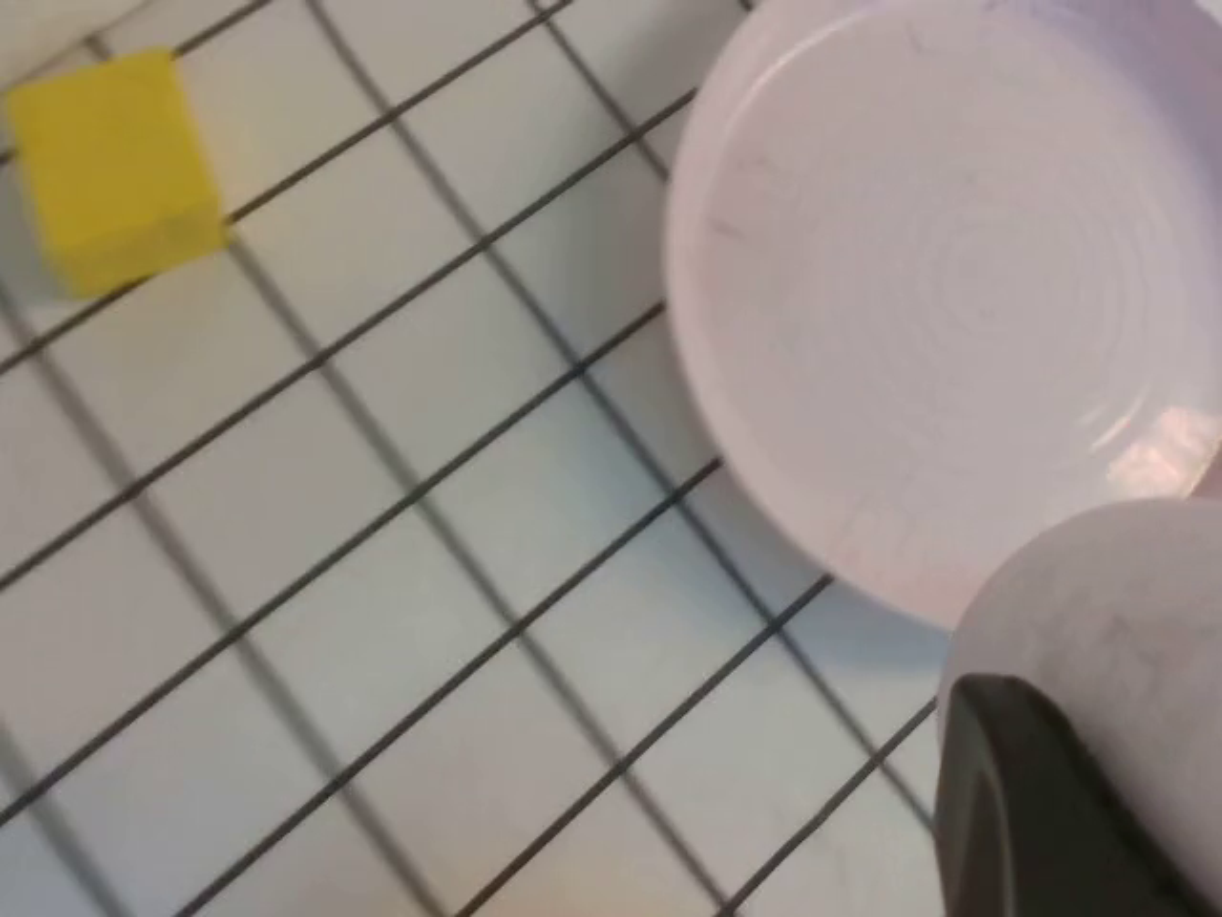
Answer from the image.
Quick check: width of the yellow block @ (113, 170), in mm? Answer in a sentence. A gripper closing on the yellow block @ (113, 170) needs an opening of about 44 mm.
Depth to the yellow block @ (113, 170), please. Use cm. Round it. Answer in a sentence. In camera coordinates, the yellow block @ (113, 170) has a depth of 29 cm.
